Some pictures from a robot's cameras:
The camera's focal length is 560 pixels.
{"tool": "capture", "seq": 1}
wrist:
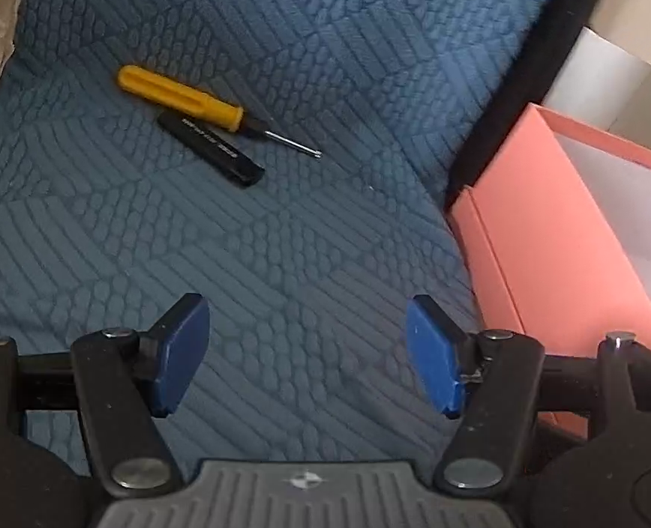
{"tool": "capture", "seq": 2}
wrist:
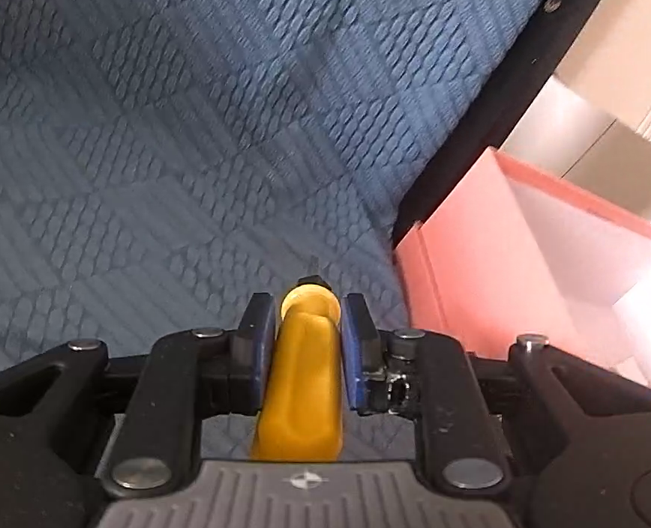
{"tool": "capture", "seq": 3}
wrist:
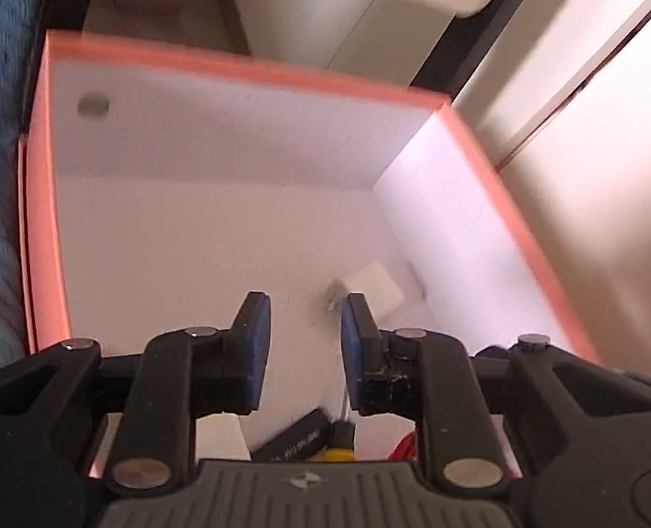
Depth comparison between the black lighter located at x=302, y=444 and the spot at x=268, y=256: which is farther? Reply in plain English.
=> The spot at x=268, y=256 is more distant.
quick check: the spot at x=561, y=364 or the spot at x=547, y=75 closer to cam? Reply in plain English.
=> That's the spot at x=561, y=364.
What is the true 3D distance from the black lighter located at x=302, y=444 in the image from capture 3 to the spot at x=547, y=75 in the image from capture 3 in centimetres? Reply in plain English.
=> ~44.3 centimetres
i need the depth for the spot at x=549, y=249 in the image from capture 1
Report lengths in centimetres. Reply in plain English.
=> Depth: 35.6 centimetres.
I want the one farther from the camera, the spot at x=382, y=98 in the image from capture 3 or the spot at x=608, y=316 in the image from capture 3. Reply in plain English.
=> The more distant is the spot at x=608, y=316 in the image from capture 3.
